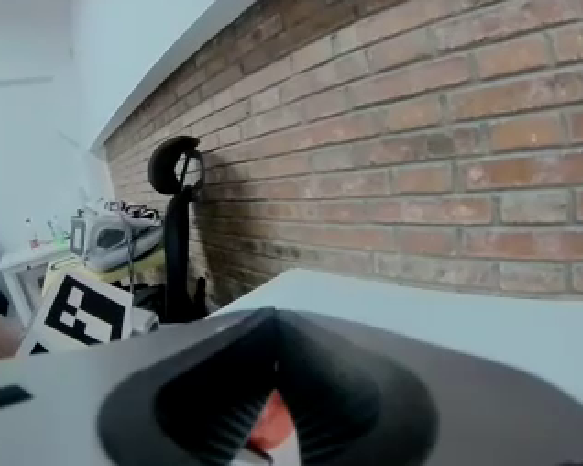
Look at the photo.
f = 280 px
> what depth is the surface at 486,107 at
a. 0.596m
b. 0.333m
b
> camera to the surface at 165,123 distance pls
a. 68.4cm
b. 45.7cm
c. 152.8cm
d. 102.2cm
d
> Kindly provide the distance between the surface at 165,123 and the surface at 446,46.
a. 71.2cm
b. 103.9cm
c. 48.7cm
b
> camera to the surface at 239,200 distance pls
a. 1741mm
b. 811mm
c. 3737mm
b
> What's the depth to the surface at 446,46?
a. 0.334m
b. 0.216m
a
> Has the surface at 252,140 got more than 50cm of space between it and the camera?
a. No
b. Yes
b
